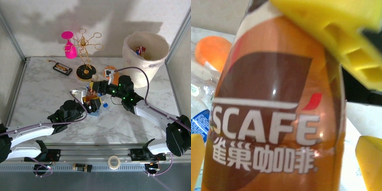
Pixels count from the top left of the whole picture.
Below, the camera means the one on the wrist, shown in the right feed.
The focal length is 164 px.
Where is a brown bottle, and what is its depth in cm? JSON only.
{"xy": [274, 118], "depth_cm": 5.7}
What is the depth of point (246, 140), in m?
0.058
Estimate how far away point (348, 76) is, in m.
0.115
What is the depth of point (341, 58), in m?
0.062
